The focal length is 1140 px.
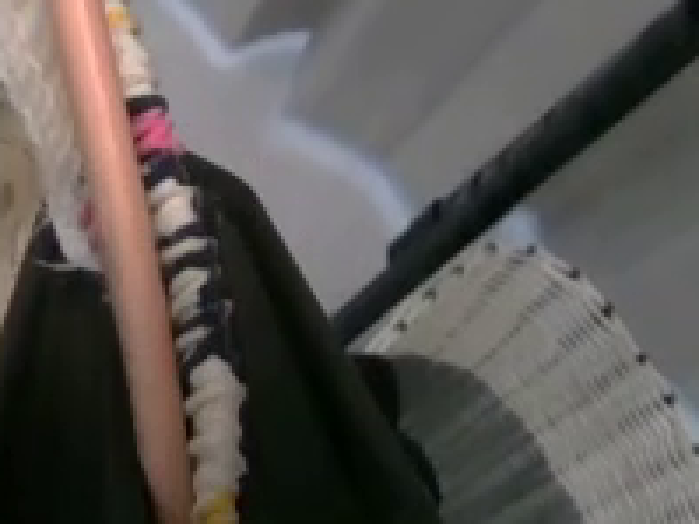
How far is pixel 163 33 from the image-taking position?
1.357 meters

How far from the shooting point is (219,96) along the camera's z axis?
135.0cm

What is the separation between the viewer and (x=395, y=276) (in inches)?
31.64

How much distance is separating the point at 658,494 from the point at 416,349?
19.8 centimetres

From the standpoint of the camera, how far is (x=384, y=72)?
1321mm

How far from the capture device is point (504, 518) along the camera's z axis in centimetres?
102.0

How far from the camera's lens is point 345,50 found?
1.323 meters

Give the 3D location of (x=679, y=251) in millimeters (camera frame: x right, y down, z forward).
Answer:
(333, -13, 1317)

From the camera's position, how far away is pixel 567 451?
95.9cm

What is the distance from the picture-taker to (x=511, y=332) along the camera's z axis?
93.9cm

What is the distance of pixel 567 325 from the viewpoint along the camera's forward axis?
2.985 ft

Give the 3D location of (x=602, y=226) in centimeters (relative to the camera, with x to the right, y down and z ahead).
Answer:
(26.5, -4.0, 135.5)

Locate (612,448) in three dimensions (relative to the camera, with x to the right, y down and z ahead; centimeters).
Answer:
(18.6, 13.7, 92.2)
